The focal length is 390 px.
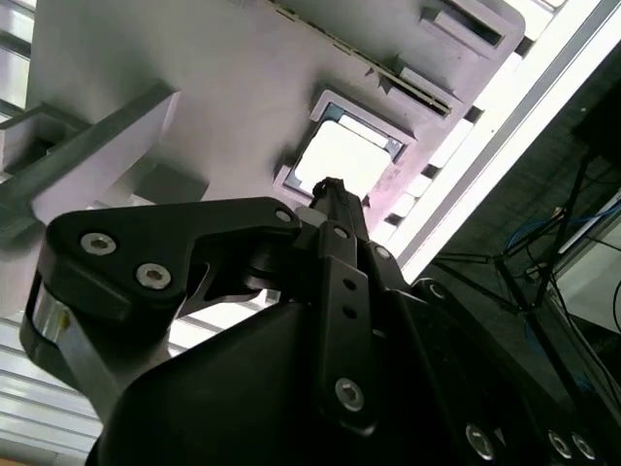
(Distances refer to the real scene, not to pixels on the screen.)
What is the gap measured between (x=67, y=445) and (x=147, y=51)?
46.2cm

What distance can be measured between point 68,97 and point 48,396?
1.066ft

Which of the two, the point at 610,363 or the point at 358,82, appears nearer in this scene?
the point at 358,82

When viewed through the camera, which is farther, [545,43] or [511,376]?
[545,43]

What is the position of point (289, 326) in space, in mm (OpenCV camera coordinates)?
(-4, 21, 84)

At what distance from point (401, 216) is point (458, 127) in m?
0.067

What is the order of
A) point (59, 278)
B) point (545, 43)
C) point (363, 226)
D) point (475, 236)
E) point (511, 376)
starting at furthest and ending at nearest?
point (475, 236)
point (545, 43)
point (363, 226)
point (511, 376)
point (59, 278)

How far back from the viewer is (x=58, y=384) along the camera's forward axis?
374mm

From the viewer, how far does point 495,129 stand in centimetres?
21.9

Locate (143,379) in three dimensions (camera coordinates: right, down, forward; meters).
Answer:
(-0.026, 0.024, 0.060)

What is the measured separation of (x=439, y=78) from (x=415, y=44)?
22mm

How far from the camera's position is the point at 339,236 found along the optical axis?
0.398ft

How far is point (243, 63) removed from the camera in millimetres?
199

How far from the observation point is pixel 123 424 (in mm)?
53

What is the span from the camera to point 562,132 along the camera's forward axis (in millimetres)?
1053

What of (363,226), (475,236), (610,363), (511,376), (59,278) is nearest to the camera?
(59,278)

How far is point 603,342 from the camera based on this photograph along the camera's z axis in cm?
142.2

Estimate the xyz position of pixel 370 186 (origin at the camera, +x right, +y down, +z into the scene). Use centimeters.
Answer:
(3.4, -2.4, 21.8)

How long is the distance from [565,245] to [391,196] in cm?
96.4

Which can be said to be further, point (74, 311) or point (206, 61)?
point (206, 61)

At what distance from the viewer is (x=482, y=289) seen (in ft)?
3.350

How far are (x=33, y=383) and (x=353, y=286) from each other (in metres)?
0.419

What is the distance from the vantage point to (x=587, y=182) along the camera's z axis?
3.679ft
